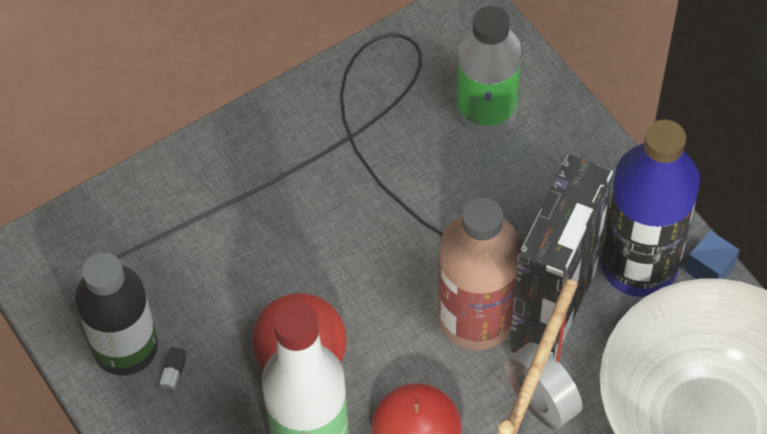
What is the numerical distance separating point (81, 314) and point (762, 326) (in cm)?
53.4

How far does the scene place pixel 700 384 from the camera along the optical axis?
1.507 m

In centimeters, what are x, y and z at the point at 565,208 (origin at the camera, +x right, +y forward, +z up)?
(13.7, 141.1, 0.6)

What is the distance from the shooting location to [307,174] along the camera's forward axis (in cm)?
161.8

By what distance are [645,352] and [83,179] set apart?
4.329 ft

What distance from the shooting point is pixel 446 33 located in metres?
1.692

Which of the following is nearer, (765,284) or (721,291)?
(721,291)

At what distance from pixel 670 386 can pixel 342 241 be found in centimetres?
29.8

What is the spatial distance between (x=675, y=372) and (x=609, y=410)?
10.9 centimetres

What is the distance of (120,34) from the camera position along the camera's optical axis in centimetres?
277.2

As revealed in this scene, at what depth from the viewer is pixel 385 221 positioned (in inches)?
62.73

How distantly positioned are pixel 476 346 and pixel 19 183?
127.2 centimetres

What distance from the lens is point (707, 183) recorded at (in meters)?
2.213

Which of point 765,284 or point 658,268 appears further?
point 765,284

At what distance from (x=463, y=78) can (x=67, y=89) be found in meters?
1.259

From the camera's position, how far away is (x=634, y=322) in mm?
1478

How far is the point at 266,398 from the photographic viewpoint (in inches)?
53.55

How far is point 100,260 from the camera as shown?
1.431 m

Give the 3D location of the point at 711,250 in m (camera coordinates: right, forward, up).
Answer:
(0.268, 1.539, -0.028)

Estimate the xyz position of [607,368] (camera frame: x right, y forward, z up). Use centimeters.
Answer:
(17.3, 145.4, -11.7)

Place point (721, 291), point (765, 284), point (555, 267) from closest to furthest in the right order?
point (555, 267) → point (721, 291) → point (765, 284)

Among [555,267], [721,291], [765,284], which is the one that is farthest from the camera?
[765,284]
